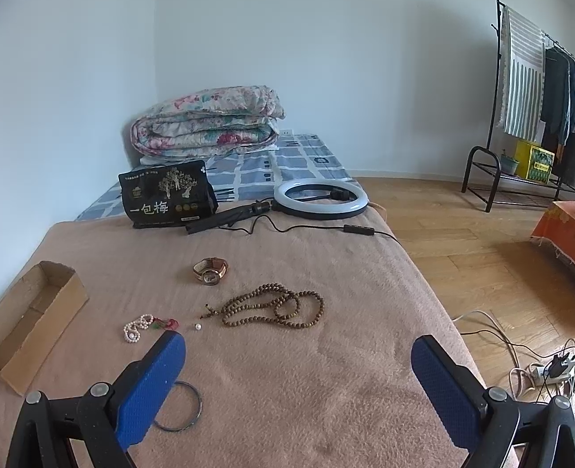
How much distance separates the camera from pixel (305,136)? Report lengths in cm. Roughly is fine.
Around 159 centimeters.
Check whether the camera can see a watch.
Yes.
